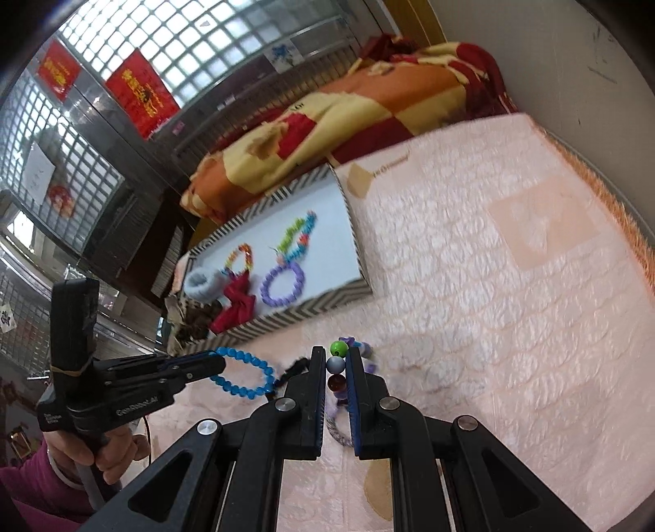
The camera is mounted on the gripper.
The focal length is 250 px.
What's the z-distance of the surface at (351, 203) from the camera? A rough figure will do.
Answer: 35 cm or so.
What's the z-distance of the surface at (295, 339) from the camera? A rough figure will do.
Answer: 28 cm or so.
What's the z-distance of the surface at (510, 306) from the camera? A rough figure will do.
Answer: 18 cm or so.
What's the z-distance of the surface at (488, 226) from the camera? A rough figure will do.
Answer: 23 cm or so.
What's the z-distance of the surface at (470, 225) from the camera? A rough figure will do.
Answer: 24 cm or so.
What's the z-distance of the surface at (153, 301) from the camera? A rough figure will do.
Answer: 53 cm or so.
